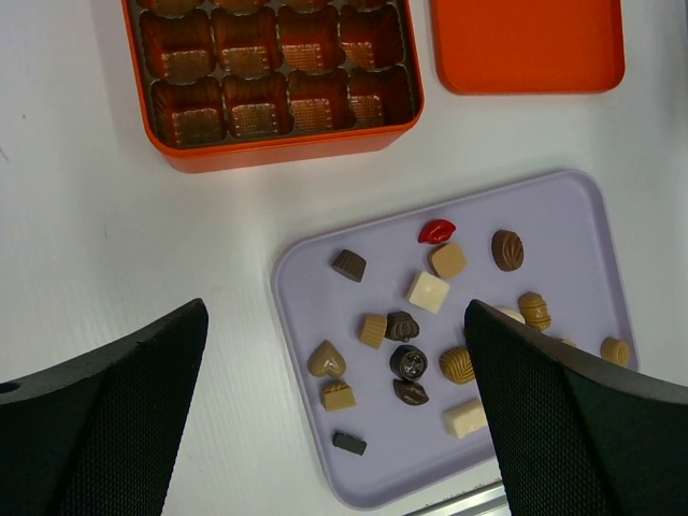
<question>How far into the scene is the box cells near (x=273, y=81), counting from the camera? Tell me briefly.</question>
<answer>The distance between the lens and the box cells near (x=273, y=81) is 301 millimetres.</answer>
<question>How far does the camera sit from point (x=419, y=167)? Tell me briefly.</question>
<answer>Point (x=419, y=167) has a depth from the camera of 352 millimetres.</answer>
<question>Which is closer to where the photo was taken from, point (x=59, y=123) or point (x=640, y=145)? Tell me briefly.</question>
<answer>Between point (x=59, y=123) and point (x=640, y=145), the one closer to the camera is point (x=59, y=123).</answer>
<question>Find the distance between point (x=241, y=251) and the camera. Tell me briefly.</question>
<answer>Point (x=241, y=251) is at a depth of 320 millimetres.</answer>
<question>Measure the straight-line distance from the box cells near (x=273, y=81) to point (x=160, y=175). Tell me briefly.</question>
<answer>The vector from the box cells near (x=273, y=81) to point (x=160, y=175) has a length of 107 millimetres.</answer>
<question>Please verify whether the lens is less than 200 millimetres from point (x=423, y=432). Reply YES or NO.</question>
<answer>NO.</answer>
